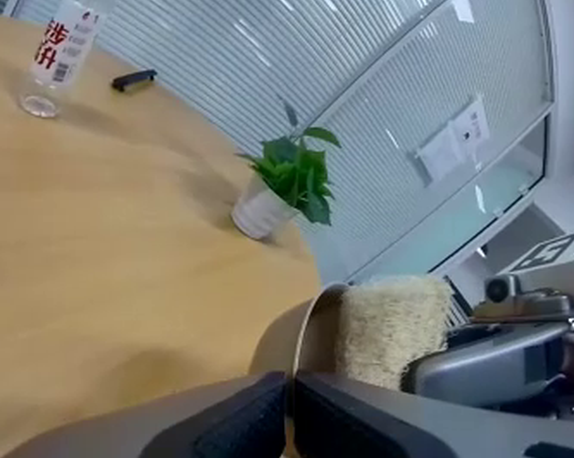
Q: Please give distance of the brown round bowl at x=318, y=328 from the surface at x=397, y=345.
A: 2.4 inches
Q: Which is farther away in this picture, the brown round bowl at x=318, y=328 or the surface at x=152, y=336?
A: the surface at x=152, y=336
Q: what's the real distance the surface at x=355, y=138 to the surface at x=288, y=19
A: 20.9 inches
